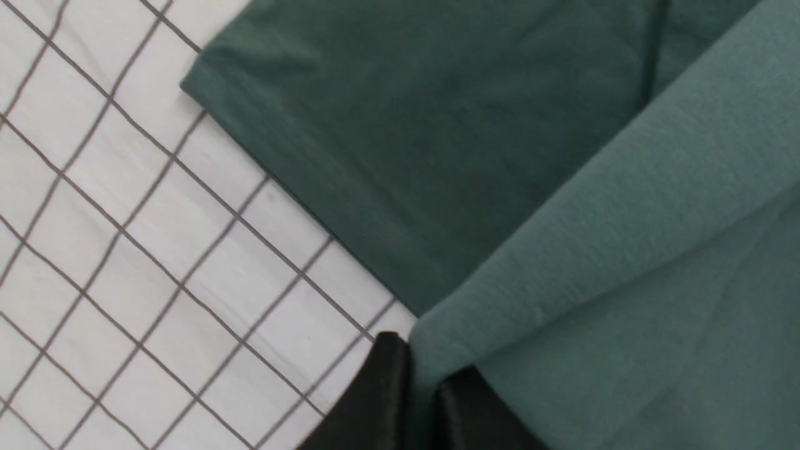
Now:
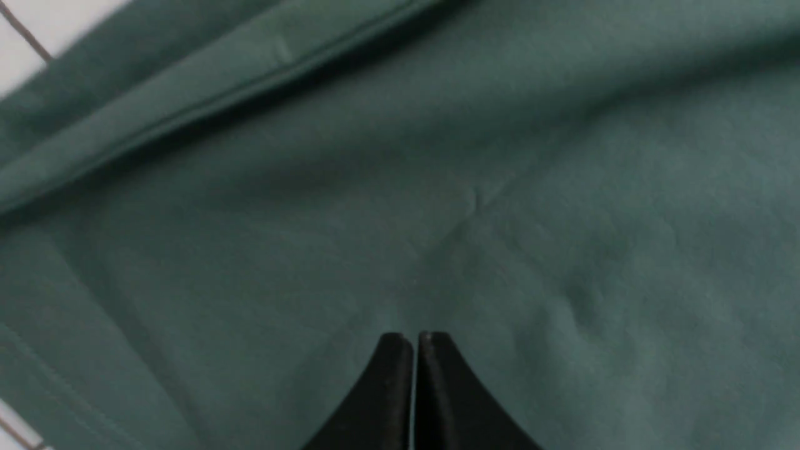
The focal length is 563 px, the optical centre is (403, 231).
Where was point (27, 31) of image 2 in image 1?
out of view
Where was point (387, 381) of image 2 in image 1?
on the gripper
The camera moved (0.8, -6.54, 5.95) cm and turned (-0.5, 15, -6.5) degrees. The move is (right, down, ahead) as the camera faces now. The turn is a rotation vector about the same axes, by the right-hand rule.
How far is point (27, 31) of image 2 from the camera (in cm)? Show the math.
Same point in image 1: out of view, so can't triangulate
Depth by eye ~ 15.7 cm
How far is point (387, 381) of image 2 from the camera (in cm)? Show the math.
Same point in image 1: it moves with the camera, so can't triangulate
Depth by eye ~ 9.2 cm
